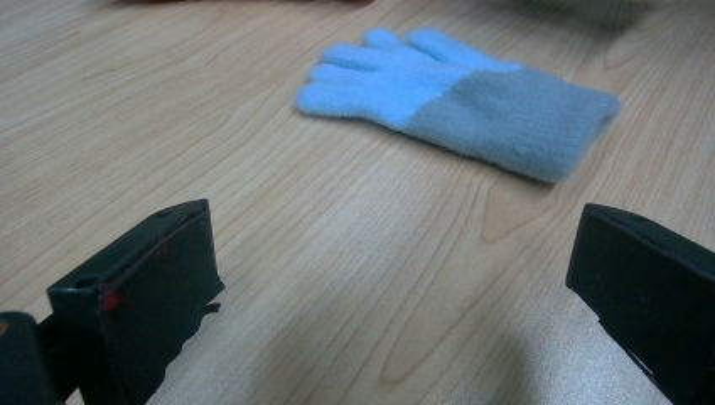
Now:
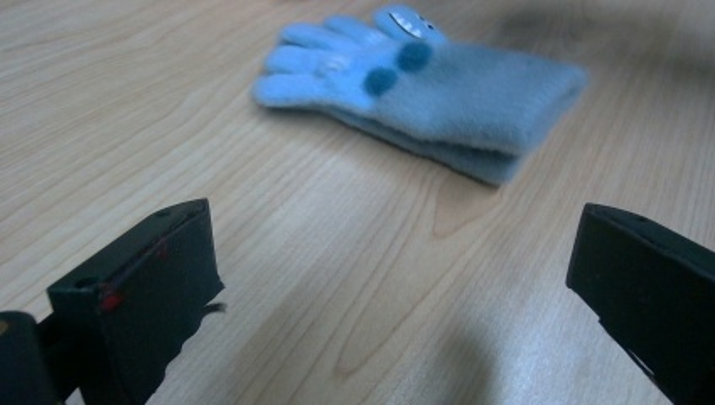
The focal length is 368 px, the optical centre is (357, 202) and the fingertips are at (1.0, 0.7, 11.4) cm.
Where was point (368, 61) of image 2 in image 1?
[407, 78]
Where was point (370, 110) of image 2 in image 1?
[409, 122]
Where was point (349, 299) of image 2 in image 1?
[395, 306]
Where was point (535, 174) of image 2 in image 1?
[594, 173]
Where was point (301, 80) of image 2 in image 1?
[341, 94]
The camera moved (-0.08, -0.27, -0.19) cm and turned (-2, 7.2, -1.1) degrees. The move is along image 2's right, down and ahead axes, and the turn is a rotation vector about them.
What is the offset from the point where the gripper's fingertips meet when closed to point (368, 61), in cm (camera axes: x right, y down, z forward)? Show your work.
In image 1: (407, 78)
Lens distortion: small
Corrected for the turn = (407, 78) rotated by (2, -7.2, 1.1) degrees = (363, 65)
Disparity in x = 363 - 368 = -5 px, too small to triangulate
Depth by eye ≈ 16.2 cm
Right of the camera = (x - centre x) × depth / focal length = (368 - 357) × 16.2 / 368 = 0.5 cm
Down from the camera = (y - centre y) × depth / focal length = (61 - 202) × 16.2 / 368 = -6.2 cm
Offset = (right, down, depth) - fingertips = (0.5, -6.2, 16.2) - (1.0, 0.7, 11.4) = (-0.5, -6.9, 4.8) cm
Between the fingers? no
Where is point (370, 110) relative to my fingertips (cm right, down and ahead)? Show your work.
In image 1: (409, 122)
Lens distortion: small
Corrected for the turn = (409, 122) rotated by (2, -7.2, 1.1) degrees = (364, 110)
Disparity in x = 364 - 370 = -6 px, too small to triangulate
Depth by eye ≈ 15.0 cm
Right of the camera = (x - centre x) × depth / focal length = (370 - 357) × 15.0 / 368 = 0.5 cm
Down from the camera = (y - centre y) × depth / focal length = (110 - 202) × 15.0 / 368 = -3.8 cm
Offset = (right, down, depth) - fingertips = (0.5, -3.8, 15.0) - (1.0, 0.7, 11.4) = (-0.5, -4.5, 3.6) cm
Between the fingers? no
